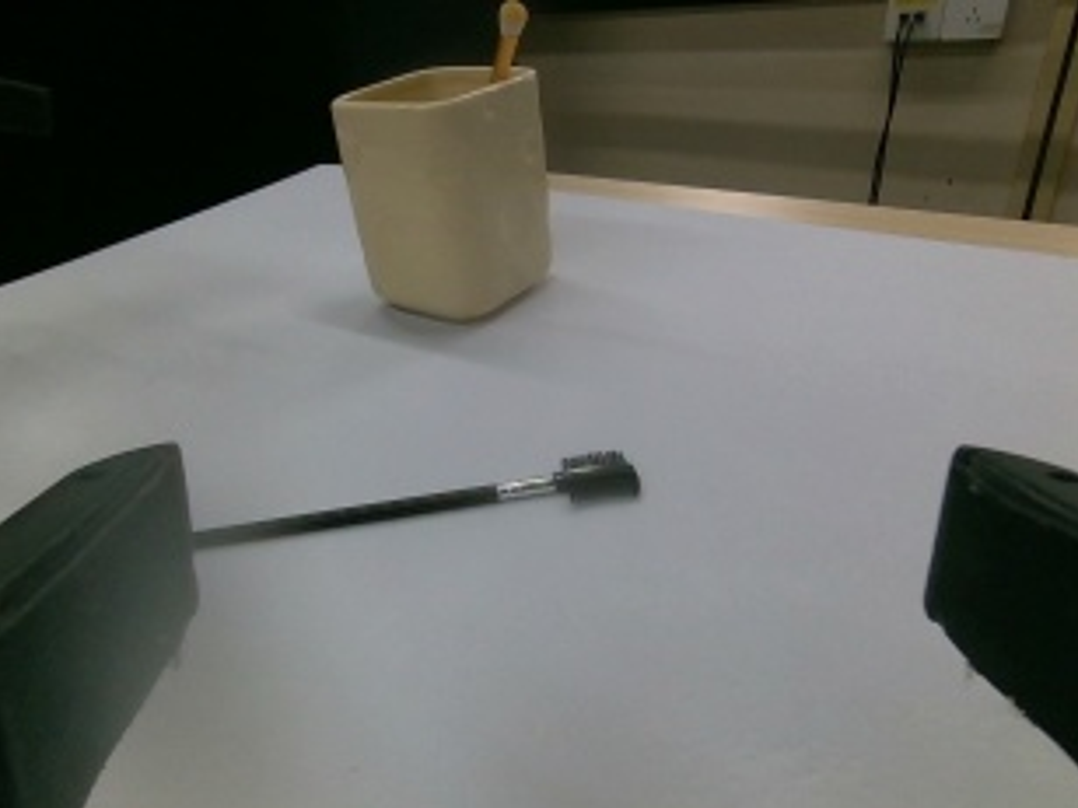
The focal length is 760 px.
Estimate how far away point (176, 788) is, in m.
0.192
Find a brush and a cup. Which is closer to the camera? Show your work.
Brush: pixel (596, 477), depth: about 27.1 cm
Cup: pixel (442, 145), depth: about 33.9 cm
Depths: 27.1 < 33.9
Closer: brush
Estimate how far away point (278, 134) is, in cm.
106.4
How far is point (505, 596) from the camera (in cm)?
23.3
